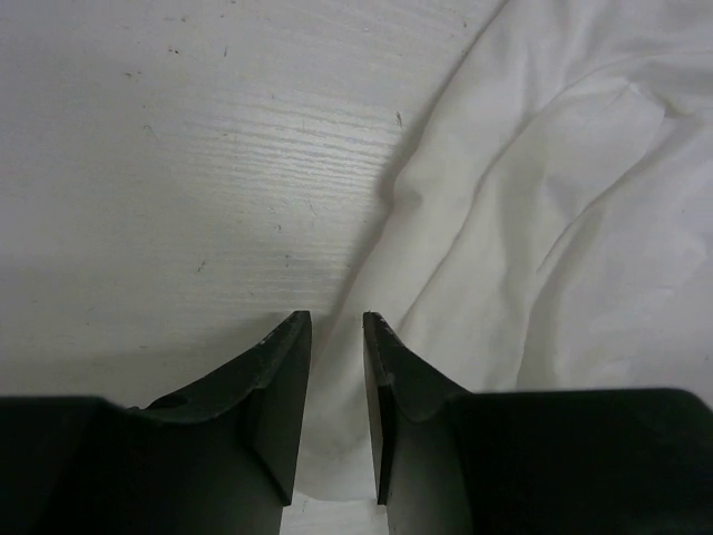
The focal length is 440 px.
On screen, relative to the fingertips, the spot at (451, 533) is lower.
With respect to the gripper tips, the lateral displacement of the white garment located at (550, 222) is 0.10 m right.
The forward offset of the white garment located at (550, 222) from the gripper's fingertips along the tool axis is 0.07 m.
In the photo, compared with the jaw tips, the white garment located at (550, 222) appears higher.
